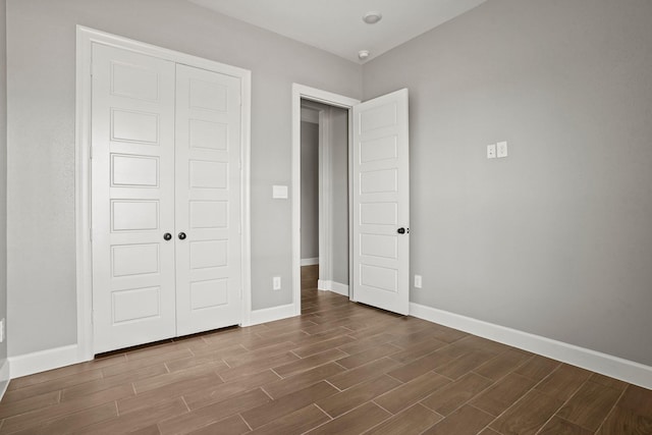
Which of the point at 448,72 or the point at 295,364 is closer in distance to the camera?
the point at 295,364

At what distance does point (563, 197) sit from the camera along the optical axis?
2.49 m

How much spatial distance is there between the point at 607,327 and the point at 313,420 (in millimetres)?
2078

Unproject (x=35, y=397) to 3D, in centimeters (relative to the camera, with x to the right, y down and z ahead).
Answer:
(-174, 108, 200)

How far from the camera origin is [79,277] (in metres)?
2.46

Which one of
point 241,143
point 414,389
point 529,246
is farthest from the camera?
point 241,143

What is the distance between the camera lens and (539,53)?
8.61 feet

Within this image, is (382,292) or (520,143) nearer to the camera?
(520,143)

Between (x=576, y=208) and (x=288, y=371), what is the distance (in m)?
2.36

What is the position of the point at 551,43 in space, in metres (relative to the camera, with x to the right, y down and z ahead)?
(1.72, -1.33, 2.55)

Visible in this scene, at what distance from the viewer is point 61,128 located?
7.90 feet

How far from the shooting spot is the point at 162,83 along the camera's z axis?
2.81m

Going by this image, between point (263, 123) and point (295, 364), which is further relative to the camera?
point (263, 123)

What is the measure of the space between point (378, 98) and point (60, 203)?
309 cm

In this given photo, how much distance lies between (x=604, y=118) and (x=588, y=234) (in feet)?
2.64

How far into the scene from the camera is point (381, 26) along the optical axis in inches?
133

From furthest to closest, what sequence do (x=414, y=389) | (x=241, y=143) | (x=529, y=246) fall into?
(x=241, y=143) > (x=529, y=246) > (x=414, y=389)

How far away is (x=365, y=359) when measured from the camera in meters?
2.53

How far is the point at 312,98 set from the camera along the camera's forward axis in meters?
3.77

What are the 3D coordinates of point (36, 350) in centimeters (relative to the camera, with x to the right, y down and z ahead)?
(-201, 92, 232)

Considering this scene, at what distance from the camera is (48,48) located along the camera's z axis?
7.77ft

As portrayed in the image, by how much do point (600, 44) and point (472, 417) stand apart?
8.45ft

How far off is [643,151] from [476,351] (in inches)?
70.2
